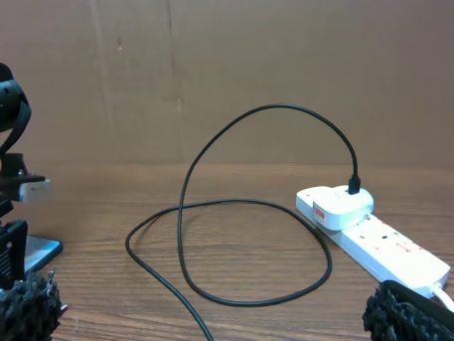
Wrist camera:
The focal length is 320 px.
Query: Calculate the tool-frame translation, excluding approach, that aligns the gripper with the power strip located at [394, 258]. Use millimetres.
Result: You'd move 179 millimetres to the right and 143 millimetres down.
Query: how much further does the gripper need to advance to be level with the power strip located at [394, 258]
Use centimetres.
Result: 19.7 centimetres more.
